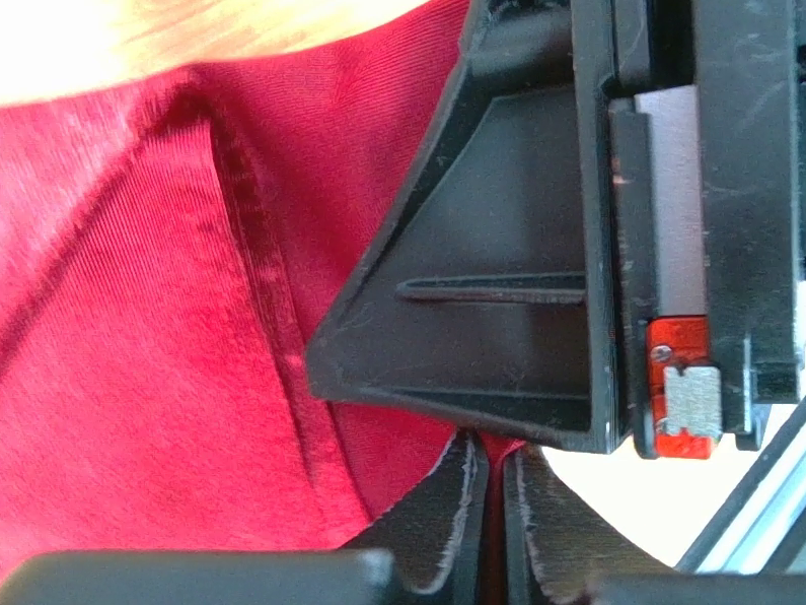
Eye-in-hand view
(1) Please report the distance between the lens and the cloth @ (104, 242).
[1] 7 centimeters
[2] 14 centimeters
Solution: [2] 14 centimeters
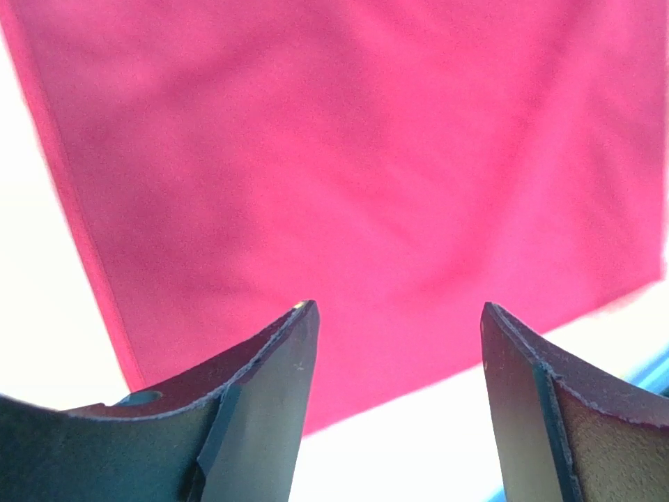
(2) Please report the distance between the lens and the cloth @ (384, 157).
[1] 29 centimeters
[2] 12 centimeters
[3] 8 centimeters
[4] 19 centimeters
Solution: [1] 29 centimeters
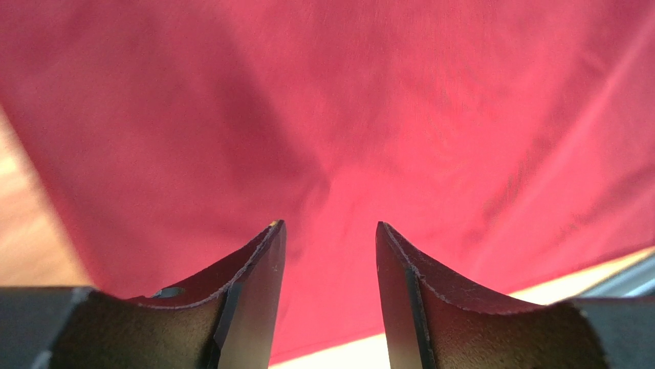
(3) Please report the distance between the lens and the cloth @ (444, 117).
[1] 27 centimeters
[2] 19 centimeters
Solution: [2] 19 centimeters
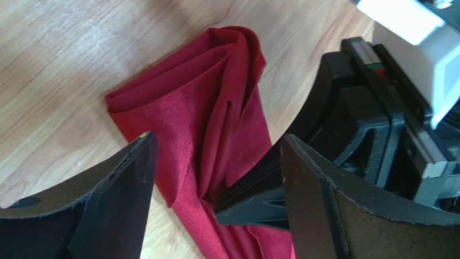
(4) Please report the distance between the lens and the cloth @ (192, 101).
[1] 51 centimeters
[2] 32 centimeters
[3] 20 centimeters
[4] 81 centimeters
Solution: [3] 20 centimeters
